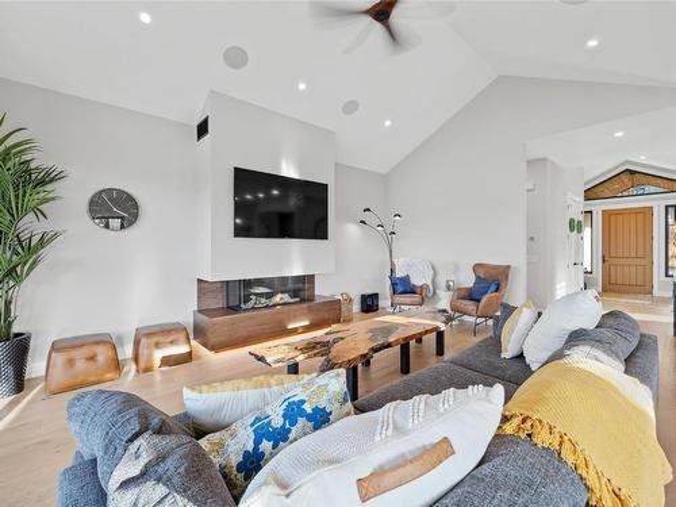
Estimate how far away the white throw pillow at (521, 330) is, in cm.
212.1
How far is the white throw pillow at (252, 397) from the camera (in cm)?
102.4
